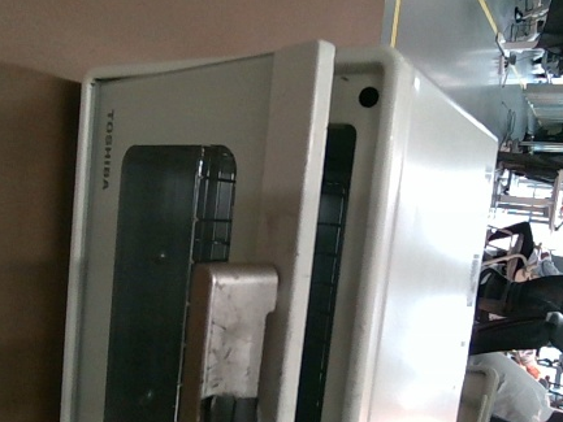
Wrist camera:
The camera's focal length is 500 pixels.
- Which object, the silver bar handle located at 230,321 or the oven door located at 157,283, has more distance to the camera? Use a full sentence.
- Of the silver bar handle located at 230,321 and the oven door located at 157,283, the one sitting further away is the oven door.
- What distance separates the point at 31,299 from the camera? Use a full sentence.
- The point at 31,299 has a depth from the camera of 28.8 centimeters.
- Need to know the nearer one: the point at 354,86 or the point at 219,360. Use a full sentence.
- Of the two, the point at 354,86 and the point at 219,360, the one nearest the camera is the point at 219,360.
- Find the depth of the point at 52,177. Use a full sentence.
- Relative to the camera, the point at 52,177 sits at a depth of 29.4 centimeters.
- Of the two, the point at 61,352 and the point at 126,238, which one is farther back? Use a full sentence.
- Of the pair the point at 61,352 and the point at 126,238, the one farther out is the point at 61,352.
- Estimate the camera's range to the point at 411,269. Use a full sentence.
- The point at 411,269 has a depth from the camera of 21.6 centimeters.
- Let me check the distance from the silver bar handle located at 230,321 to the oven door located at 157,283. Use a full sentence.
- distance from the silver bar handle located at 230,321 to the oven door located at 157,283 is roughly 11.9 centimeters
